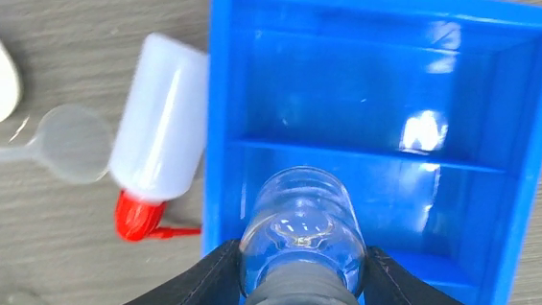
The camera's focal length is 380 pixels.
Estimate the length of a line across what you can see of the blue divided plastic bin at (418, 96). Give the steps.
Physical size ≈ 19.7 cm
Edge pixels: (210, 95), (540, 166)
Size in pixels = √((540 - 210)² + (166 - 95)²) = 338 px
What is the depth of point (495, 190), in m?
0.249
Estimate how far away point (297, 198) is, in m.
0.149
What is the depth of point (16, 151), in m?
0.307
